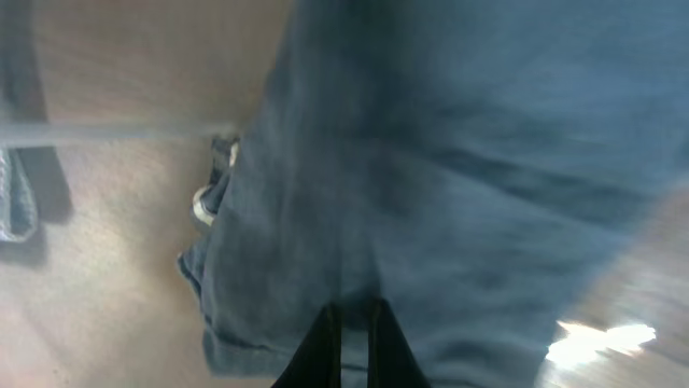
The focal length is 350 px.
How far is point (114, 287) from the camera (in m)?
0.204
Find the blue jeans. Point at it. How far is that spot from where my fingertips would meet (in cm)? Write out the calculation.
Where the fingertips would meet: at (340, 321), depth ~ 9.5 cm
Blue jeans: at (484, 162), depth ~ 12.4 cm
Ahead = object depth - fingertip depth = 12.4 - 9.5 = 2.9 cm
Right of the fingertips ~ 5.1 cm
Down from the fingertips ~ -4.6 cm
Total distance = sqrt(ahead**2 + right**2 + down**2) = sqrt(2.9**2 + 5.1**2 + (-4.6)**2) = 7.5 cm
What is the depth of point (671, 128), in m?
0.112
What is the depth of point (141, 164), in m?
0.174
